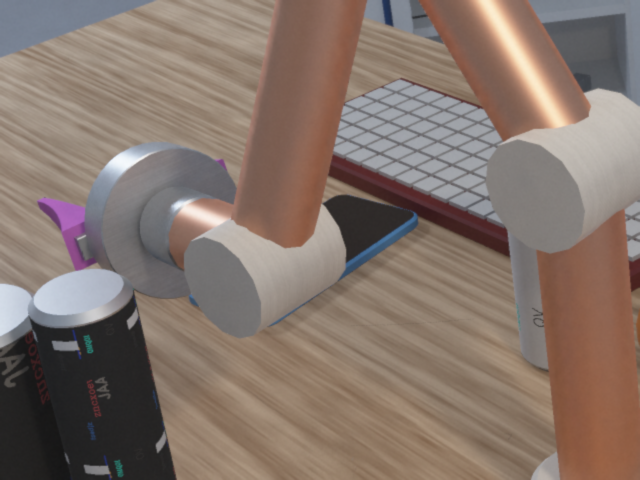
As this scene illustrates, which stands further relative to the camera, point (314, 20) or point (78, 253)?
point (78, 253)

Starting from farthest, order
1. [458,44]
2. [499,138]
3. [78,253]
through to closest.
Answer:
1. [499,138]
2. [78,253]
3. [458,44]

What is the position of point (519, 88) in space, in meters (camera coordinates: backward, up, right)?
(-0.731, 0.064, 0.084)

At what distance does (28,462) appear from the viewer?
908 millimetres

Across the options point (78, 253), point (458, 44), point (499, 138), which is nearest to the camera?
point (458, 44)

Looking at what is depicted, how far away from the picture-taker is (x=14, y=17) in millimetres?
3715

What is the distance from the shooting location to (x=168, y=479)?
898 mm

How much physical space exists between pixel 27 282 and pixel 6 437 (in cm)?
28.4

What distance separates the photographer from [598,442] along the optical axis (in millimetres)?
792

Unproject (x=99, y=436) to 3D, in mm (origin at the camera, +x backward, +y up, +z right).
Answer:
(-865, -98, -110)

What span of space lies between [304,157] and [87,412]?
0.179 m

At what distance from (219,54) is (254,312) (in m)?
0.725

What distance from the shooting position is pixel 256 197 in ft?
2.611

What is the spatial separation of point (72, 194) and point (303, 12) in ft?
1.821

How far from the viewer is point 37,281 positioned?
3.833 ft

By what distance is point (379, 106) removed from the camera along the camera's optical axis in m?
1.301

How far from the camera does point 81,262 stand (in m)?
0.936

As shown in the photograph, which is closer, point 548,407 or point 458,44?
point 458,44

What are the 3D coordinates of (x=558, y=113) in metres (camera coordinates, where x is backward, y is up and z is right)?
(-0.731, 0.053, 0.101)

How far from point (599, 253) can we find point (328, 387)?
0.285 metres

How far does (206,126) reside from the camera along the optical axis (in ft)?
4.461

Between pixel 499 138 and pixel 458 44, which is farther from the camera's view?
pixel 499 138

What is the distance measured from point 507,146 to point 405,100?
576 millimetres
